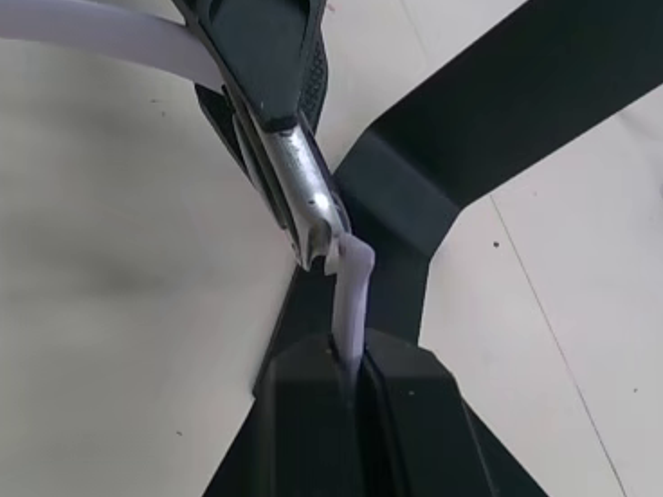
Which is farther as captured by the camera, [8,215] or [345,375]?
[8,215]

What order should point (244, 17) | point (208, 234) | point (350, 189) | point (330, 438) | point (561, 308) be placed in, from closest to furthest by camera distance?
point (330, 438) → point (244, 17) → point (208, 234) → point (350, 189) → point (561, 308)

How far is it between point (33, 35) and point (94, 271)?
3.21 inches

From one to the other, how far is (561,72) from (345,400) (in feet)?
0.602

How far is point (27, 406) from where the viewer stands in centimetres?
15.2

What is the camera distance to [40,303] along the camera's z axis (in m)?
0.166

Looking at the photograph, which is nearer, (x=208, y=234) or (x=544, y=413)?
(x=208, y=234)

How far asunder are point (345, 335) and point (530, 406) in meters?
0.227

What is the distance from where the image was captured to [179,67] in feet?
0.351

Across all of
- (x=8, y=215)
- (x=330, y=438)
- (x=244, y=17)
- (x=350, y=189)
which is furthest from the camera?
(x=350, y=189)

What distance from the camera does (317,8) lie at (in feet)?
0.354

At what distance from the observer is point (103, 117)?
0.206m

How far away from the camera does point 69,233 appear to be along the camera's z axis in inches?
7.11

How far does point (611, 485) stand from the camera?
0.992 ft

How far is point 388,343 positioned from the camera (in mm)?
87

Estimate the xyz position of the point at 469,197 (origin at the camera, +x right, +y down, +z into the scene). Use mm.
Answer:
(52, -19, 277)

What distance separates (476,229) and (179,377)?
0.181 meters

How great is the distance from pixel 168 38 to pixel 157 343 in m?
0.099

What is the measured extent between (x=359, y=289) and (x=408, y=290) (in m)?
0.176

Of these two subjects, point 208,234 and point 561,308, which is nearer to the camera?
point 208,234

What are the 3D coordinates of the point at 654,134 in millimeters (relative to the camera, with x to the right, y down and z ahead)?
(250, -88, 573)

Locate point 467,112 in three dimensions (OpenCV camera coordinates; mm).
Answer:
(46, -47, 250)

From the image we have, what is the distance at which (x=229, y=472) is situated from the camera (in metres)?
0.069
